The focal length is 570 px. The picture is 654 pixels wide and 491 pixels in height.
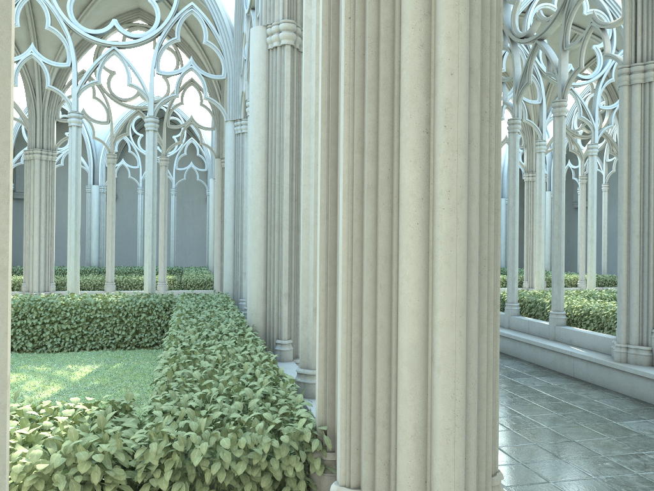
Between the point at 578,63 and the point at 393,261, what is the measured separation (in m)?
7.66

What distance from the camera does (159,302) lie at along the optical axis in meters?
9.27

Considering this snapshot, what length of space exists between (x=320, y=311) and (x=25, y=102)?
2443 cm

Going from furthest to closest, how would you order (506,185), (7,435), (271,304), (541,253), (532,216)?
(506,185), (532,216), (541,253), (271,304), (7,435)

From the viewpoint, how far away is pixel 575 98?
12.2 metres

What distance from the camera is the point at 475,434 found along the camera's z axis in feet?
7.20

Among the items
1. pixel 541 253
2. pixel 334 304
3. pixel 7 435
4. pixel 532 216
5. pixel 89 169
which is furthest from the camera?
pixel 89 169

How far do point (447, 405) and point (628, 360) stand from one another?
6018mm

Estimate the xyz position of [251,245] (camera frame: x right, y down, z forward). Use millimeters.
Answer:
(-789, 3, 5956)

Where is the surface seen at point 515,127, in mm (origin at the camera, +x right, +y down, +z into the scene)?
(3315, -2070, 9948)

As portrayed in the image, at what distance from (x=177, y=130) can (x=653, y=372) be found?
24211 mm

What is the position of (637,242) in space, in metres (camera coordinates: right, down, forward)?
(3.84, -0.04, 7.00)

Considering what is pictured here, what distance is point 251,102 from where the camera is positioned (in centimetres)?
598

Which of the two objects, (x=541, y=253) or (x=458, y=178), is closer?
(x=458, y=178)

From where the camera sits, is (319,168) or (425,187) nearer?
(425,187)

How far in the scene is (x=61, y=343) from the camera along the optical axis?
8.85 meters

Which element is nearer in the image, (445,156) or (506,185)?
(445,156)

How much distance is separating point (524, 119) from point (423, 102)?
10668 mm

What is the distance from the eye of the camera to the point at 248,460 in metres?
2.62

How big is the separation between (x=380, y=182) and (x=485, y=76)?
631 millimetres

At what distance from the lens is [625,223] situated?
23.2 ft

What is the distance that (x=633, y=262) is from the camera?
702 centimetres

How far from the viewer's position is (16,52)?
13358 mm
